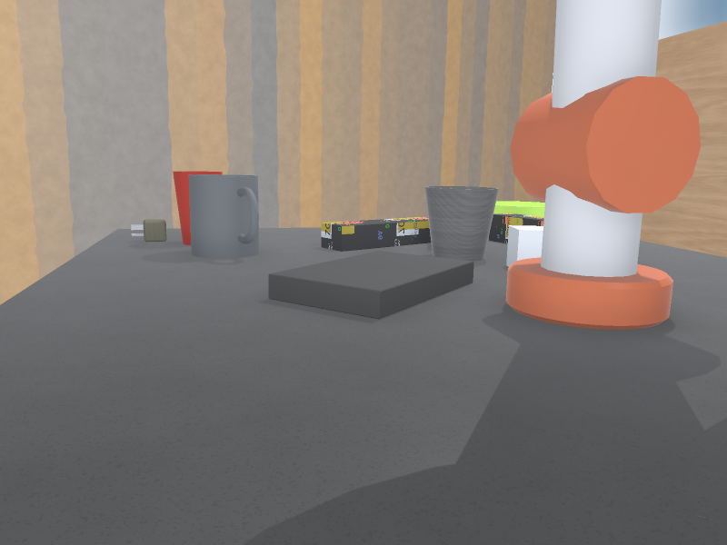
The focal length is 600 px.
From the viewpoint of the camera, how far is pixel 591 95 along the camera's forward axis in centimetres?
42.7

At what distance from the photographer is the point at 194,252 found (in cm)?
73.4

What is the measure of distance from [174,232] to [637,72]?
0.74 meters

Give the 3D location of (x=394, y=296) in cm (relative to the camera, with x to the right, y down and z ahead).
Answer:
(2.4, 1.9, 46.9)

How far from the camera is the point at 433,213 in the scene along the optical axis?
0.73m

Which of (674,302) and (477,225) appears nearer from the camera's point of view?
(674,302)

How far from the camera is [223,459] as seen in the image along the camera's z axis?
238mm

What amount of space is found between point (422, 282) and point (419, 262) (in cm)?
7.5

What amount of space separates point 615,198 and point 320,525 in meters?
0.33

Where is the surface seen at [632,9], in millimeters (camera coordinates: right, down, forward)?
(187, -183, 418)

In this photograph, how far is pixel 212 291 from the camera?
541 millimetres

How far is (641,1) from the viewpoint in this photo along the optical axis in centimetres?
41.8

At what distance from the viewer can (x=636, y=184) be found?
0.43 metres

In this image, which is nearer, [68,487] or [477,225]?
[68,487]

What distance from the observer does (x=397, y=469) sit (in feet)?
0.76

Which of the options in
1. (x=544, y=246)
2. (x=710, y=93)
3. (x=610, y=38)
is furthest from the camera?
(x=710, y=93)

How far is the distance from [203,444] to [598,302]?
0.30 meters

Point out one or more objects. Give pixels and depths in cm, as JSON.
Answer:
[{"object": "cup", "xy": [460, 220], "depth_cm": 71.5}, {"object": "box", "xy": [371, 282], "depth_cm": 47.8}, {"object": "plug", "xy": [152, 230], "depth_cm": 84.6}]
